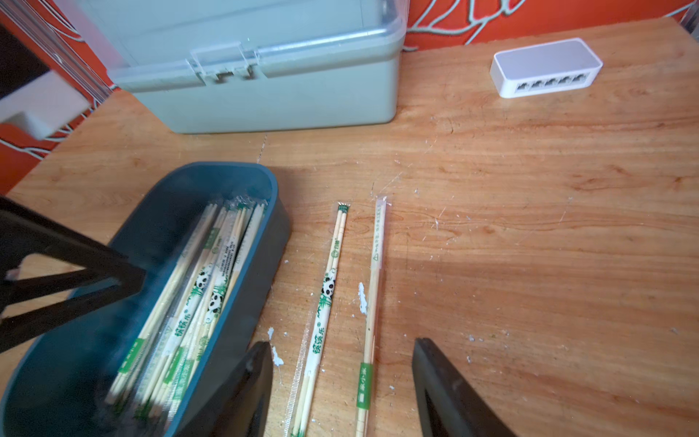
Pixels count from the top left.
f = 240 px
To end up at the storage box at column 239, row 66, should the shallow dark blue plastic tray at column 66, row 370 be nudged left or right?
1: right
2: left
1: right
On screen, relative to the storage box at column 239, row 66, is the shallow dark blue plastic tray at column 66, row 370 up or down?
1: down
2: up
1: down
